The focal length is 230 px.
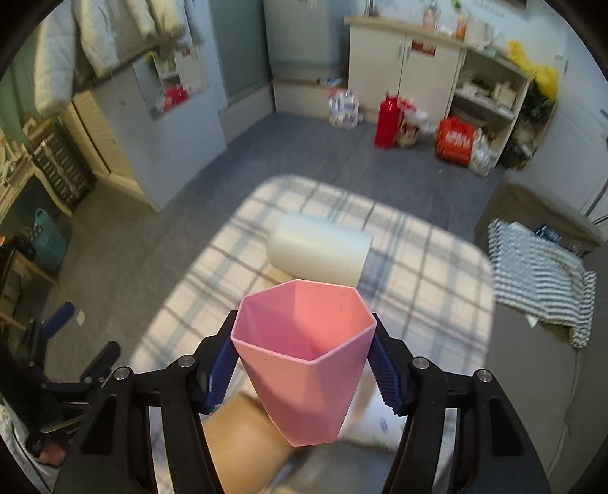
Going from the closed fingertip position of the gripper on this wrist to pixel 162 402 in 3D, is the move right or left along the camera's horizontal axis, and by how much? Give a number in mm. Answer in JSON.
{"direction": "left", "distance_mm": 43}

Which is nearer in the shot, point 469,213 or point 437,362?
point 437,362

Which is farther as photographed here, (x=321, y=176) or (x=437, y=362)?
(x=321, y=176)

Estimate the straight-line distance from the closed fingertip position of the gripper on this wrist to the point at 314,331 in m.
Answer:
0.01

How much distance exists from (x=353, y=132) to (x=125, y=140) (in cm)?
134.4

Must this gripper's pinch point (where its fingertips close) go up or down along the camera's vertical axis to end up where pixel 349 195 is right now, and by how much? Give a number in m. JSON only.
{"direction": "up", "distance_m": 0.128}

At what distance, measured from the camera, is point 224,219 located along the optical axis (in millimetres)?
1021

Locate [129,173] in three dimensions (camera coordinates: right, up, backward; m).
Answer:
(-1.047, 0.490, -1.050)

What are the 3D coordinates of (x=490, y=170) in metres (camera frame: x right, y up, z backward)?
(1.339, 0.605, -1.204)

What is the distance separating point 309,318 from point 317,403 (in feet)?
0.17

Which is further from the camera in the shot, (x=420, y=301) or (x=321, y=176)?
(x=321, y=176)

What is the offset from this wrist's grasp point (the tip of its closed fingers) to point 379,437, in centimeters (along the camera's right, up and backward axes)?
(5.8, -10.7, -0.7)

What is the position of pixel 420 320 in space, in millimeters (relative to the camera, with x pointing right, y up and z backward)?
(135, -76, -242)

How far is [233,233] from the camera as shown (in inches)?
12.56

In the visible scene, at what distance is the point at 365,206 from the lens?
1.100 ft

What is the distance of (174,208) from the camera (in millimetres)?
1086

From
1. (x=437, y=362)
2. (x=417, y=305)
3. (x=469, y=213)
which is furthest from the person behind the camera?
(x=469, y=213)

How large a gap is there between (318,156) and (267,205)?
103.0 cm

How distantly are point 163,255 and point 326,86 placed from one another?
1.44m

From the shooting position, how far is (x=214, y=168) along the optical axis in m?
1.24

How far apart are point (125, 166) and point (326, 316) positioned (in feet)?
4.84

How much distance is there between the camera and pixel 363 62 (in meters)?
1.10

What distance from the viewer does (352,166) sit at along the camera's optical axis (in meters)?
1.19

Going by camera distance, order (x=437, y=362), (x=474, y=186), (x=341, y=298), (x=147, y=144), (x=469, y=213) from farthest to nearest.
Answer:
(x=474, y=186)
(x=469, y=213)
(x=147, y=144)
(x=437, y=362)
(x=341, y=298)

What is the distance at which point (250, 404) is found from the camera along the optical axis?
152mm

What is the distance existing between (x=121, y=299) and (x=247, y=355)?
1.10 m

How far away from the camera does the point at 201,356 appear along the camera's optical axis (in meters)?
0.07
